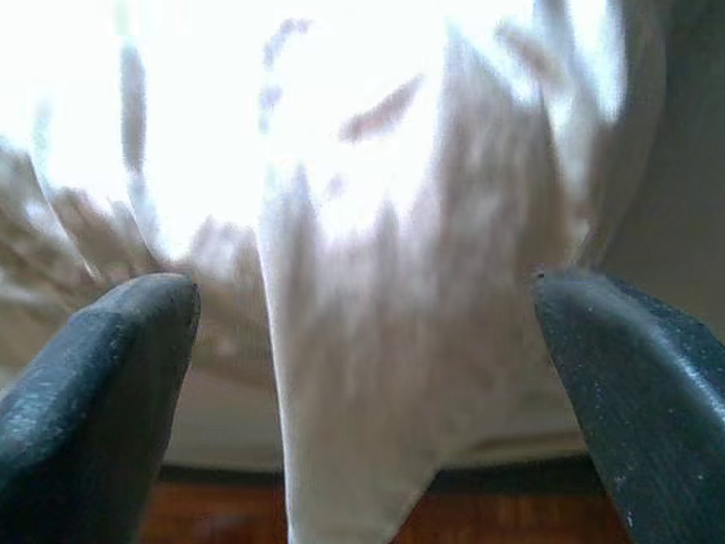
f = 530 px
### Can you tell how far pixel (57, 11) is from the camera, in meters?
The depth is 0.214 m.

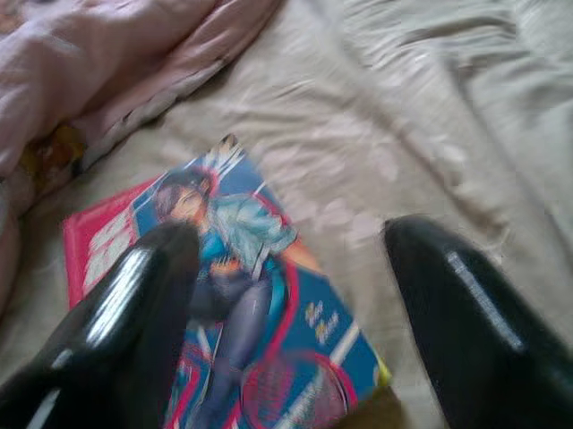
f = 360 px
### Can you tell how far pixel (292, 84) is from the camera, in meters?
The depth is 0.320 m.

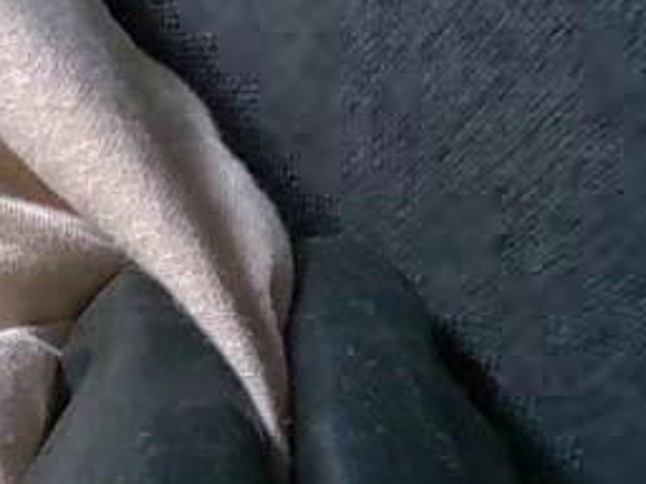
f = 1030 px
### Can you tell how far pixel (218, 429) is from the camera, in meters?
The depth is 0.062 m.

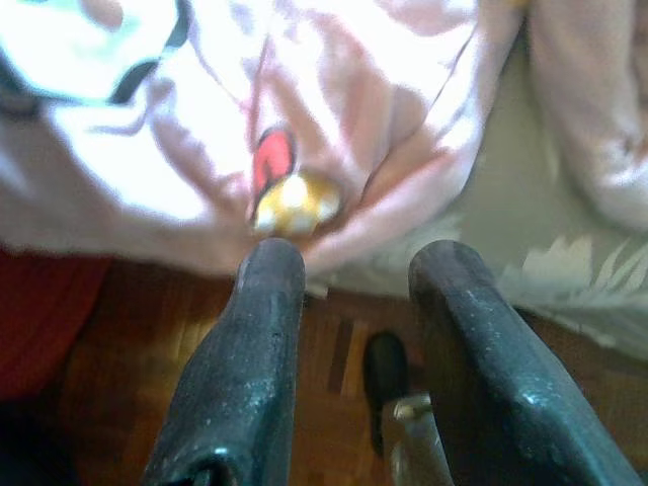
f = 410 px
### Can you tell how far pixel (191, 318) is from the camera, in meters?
The depth is 0.662 m.

